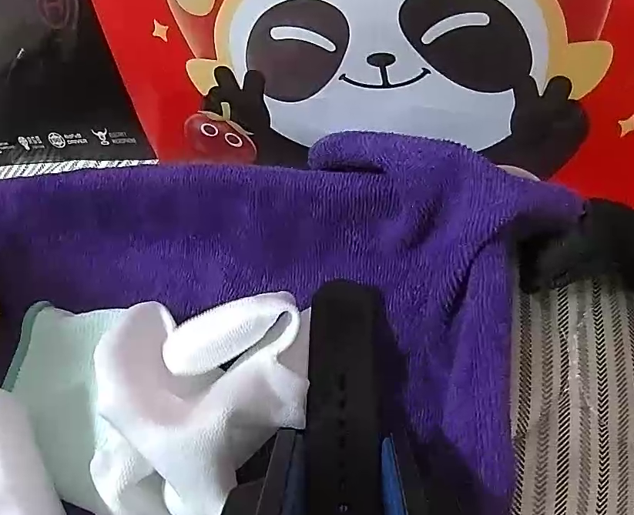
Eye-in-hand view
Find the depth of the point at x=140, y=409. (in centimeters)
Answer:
10.6
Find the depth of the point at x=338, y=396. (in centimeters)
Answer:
12.3
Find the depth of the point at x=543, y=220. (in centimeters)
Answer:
13.4
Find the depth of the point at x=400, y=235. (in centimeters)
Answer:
15.3
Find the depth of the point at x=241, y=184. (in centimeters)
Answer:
16.2
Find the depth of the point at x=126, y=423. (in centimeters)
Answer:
10.6
